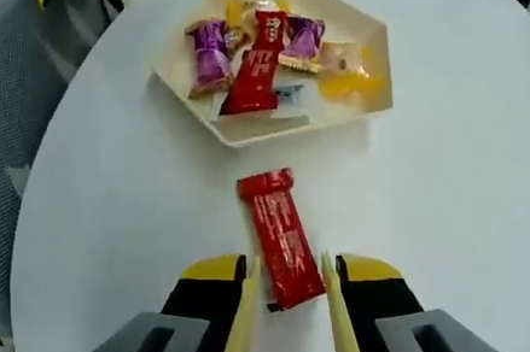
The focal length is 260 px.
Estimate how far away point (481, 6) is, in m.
0.421
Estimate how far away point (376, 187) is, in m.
0.176
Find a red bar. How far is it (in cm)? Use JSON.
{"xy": [285, 236], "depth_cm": 14.0}
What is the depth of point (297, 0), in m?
0.266
